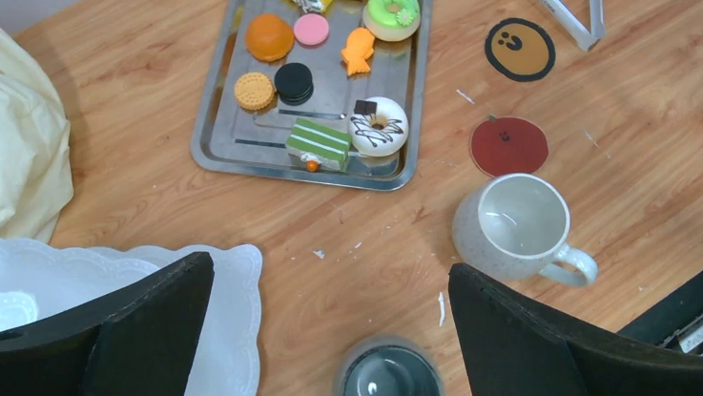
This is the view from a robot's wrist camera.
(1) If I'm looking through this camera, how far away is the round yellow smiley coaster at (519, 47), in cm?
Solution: 50.0
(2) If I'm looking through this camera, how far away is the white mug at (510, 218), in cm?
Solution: 42.6
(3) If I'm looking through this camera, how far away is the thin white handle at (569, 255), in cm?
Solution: 34.9
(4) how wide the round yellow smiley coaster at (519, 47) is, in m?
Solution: 0.086
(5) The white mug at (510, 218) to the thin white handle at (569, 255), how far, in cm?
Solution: 8.4
